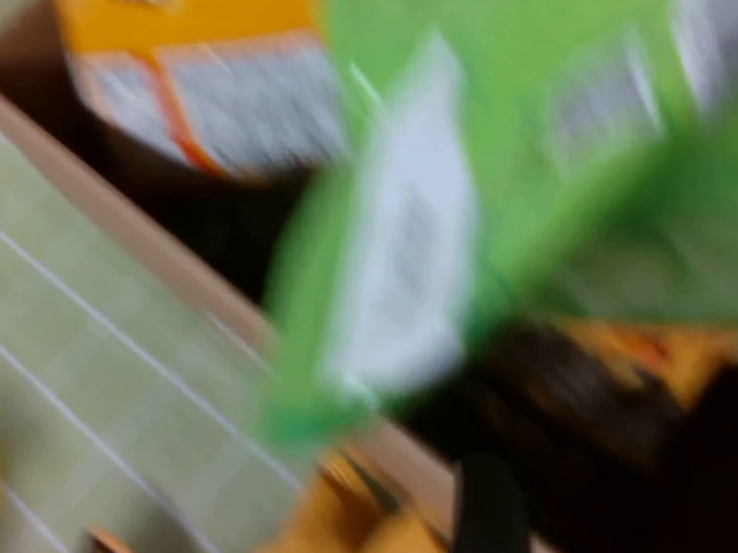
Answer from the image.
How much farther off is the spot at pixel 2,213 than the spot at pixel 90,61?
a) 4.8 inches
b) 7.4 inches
b)

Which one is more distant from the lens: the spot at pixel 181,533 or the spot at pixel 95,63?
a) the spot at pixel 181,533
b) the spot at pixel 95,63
a)

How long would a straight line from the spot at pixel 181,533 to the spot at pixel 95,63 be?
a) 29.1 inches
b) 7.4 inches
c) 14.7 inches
b)

